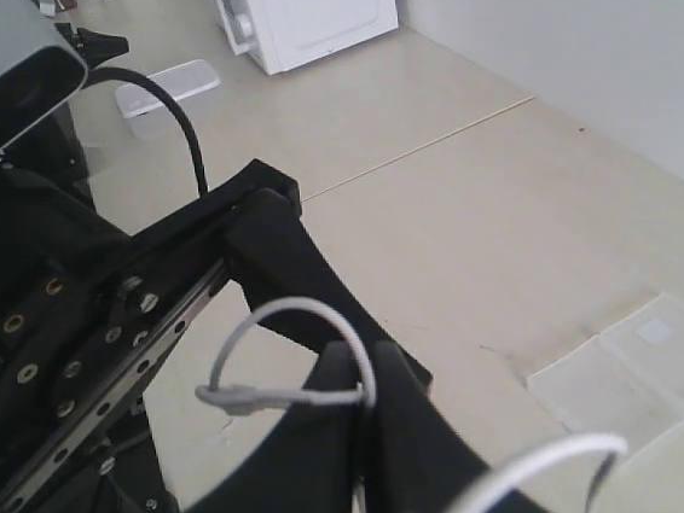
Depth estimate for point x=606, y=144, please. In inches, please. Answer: 32.4in
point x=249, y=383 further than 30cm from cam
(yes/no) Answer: Yes
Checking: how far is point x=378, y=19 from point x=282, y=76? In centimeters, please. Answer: 22.7cm
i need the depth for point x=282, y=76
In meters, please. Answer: 1.166m
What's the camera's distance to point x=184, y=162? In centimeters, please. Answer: 100.6cm
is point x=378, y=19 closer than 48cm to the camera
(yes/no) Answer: No
